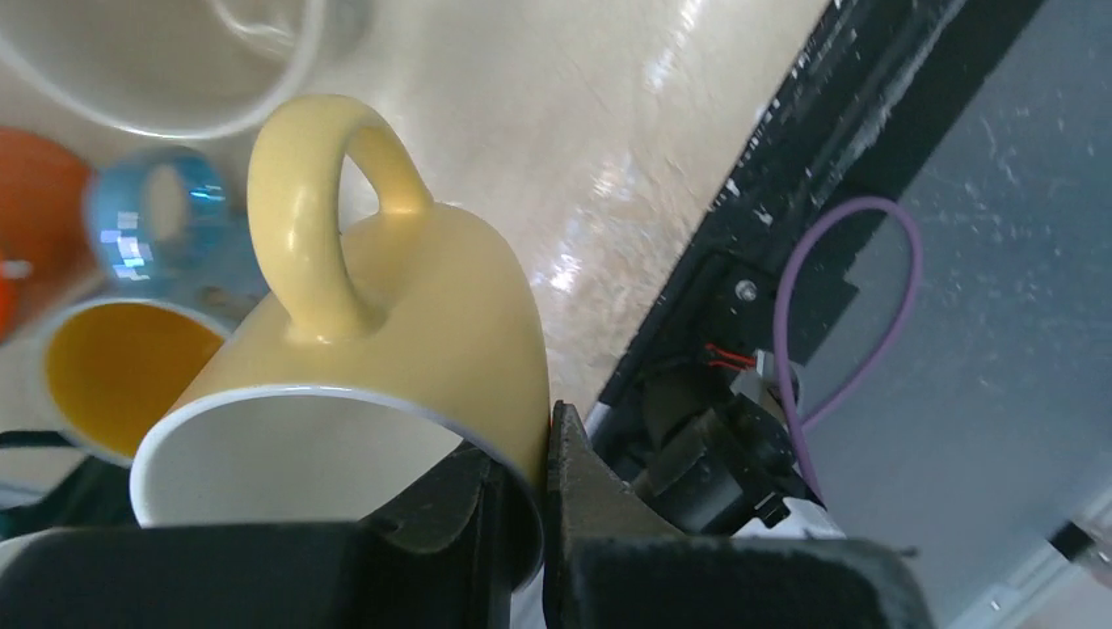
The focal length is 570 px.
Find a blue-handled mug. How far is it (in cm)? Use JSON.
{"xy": [129, 343], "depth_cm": 24.9}
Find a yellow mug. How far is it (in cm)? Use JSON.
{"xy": [380, 363], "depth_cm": 9.4}
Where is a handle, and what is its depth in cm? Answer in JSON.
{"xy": [144, 262], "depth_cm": 21.3}
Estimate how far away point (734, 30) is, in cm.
30.2
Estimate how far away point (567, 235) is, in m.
0.34
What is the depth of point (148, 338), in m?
0.26
